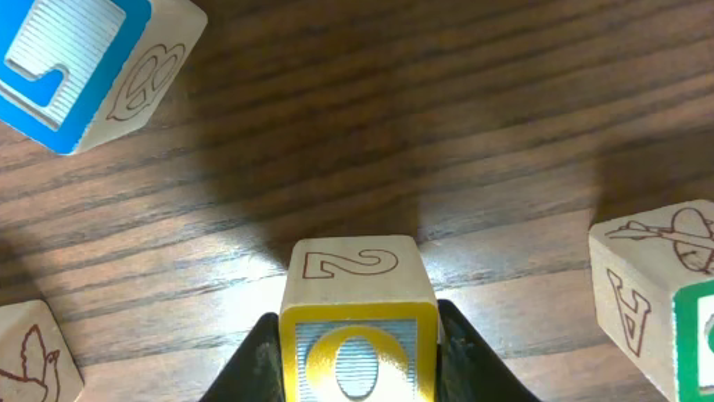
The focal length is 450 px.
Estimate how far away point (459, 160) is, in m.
0.105
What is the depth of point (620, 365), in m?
0.123
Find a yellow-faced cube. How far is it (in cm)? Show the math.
Location: (358, 312)
Endpoints: (280, 335), (437, 335)
Size in the image = 437 - 280 = 157 px
True size: about 2.9 cm
Depth = focal length * true size / size in the image = 450 * 2.9 / 157 = 8.3 cm
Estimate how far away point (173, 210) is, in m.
0.107
